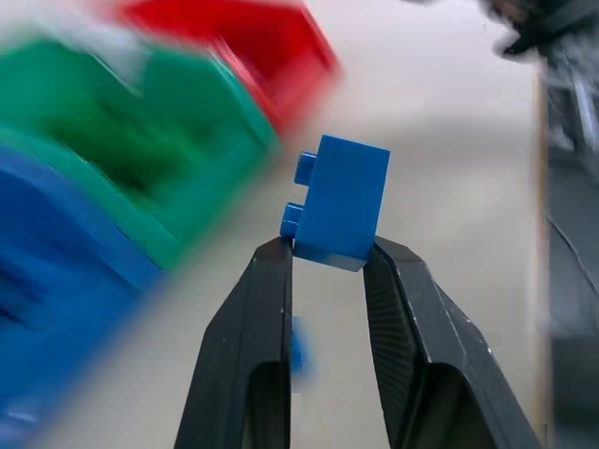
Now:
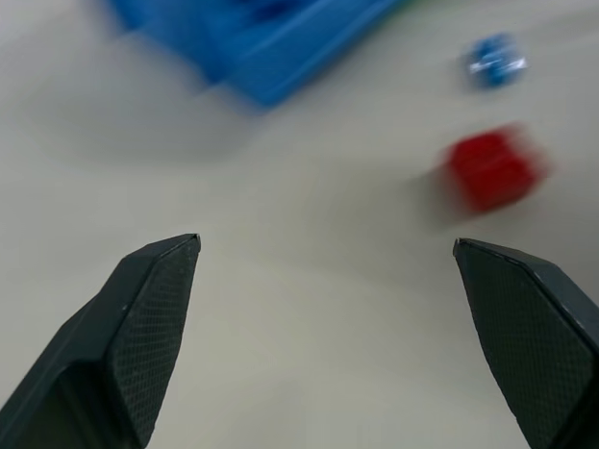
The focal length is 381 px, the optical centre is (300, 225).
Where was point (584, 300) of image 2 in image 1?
on the gripper
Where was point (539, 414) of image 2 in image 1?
on the gripper
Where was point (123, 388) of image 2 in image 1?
on the gripper
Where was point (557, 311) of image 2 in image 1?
on the gripper
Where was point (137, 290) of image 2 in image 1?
on the gripper
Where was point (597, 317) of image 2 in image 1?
on the gripper
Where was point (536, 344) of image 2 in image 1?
on the gripper
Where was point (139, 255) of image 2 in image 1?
on the gripper
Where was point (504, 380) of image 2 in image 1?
on the gripper
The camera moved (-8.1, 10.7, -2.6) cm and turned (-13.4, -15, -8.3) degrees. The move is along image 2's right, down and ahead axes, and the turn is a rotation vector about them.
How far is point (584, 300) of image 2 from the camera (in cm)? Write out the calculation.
Same point in image 1: it moves with the camera, so can't triangulate
Depth ≈ 6.6 cm
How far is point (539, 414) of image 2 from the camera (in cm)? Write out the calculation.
Same point in image 1: it moves with the camera, so can't triangulate
Depth ≈ 6.8 cm
